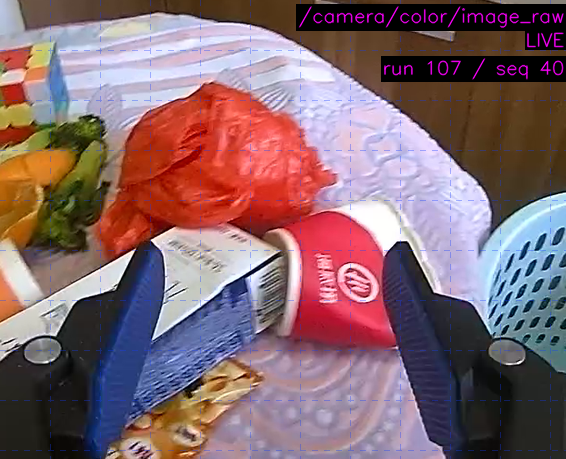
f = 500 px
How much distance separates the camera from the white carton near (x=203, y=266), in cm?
Around 21.3 centimeters

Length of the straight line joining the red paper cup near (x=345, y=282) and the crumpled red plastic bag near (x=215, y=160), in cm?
Around 8.4 centimeters

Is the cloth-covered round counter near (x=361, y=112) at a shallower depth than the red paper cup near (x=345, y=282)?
No

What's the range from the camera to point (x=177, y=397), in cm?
Around 20.3 centimeters

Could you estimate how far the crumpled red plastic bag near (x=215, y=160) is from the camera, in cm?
Around 23.8 centimeters

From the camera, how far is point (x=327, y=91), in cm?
Around 37.5 centimeters

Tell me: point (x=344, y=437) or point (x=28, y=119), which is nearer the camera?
Point (x=344, y=437)

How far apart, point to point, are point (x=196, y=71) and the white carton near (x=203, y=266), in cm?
Around 23.8 centimeters

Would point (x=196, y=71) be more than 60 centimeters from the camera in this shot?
No

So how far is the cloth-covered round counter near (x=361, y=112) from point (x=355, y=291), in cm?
Around 18.8 centimeters

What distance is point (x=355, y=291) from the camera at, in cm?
Around 21.8 centimeters

